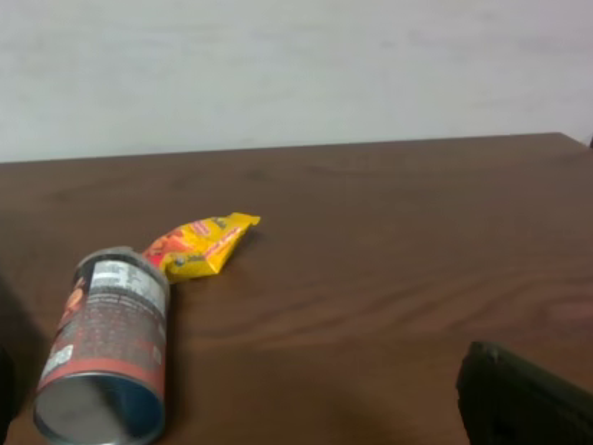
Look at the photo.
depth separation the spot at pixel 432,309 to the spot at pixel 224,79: 0.179 m
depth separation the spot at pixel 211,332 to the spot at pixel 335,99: 0.264 m
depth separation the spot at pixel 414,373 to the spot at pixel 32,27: 0.154 m
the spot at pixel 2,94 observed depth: 0.499 m
